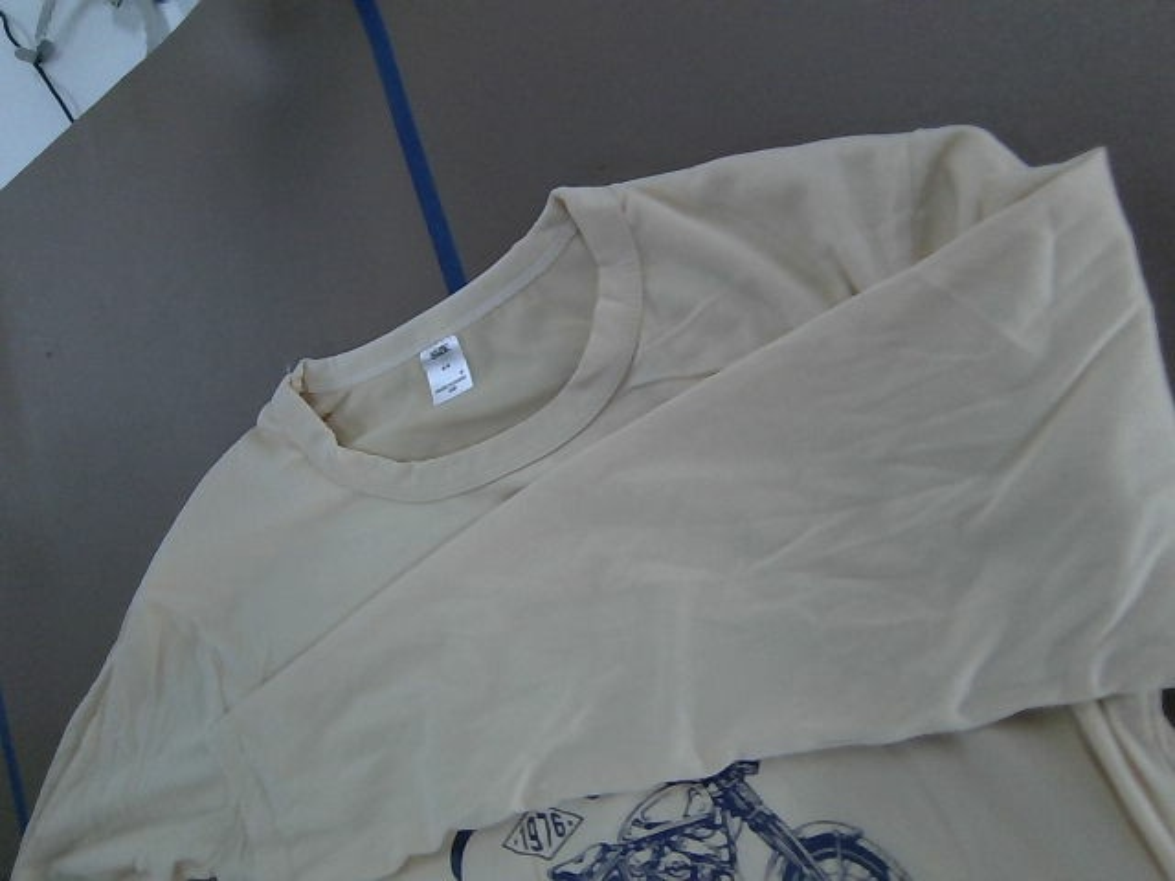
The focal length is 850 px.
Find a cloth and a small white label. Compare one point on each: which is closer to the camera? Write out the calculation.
Cloth: at (790, 467), depth ≈ 29.5 cm
Small white label: at (447, 368), depth ≈ 36.5 cm
Compare the depths: 29.5 < 36.5
Closer to the camera: cloth
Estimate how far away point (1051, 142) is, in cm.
26.5
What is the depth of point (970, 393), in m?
0.257
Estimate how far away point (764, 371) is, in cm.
29.8
